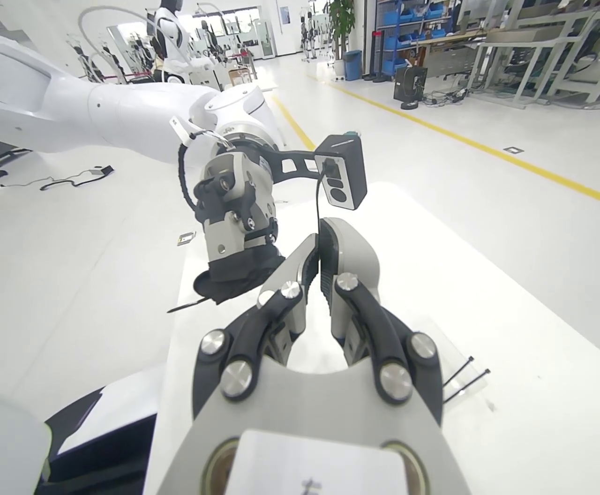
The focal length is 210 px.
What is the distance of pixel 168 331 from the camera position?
1.11 meters

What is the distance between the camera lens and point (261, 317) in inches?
2.92

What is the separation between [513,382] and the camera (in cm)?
27.0

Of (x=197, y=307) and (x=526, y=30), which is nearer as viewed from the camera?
(x=197, y=307)

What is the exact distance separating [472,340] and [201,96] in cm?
48.4

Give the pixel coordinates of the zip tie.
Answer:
(187, 306)

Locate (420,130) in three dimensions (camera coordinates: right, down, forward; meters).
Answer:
(1.257, -1.247, 2.552)

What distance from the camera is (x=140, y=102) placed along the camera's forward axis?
232 millimetres

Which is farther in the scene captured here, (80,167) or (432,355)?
(80,167)

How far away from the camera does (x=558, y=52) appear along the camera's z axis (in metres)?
2.36

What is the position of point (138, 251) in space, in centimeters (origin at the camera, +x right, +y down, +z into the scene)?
(-137.2, 14.6, 158.9)

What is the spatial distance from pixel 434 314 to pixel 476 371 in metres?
0.08

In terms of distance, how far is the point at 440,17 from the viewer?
11.998 ft

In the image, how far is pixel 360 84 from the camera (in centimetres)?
464.1

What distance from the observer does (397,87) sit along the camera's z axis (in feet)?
11.32

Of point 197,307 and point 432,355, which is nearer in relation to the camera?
point 432,355

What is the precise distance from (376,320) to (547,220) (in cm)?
187.7

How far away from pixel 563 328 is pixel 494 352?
0.11 meters
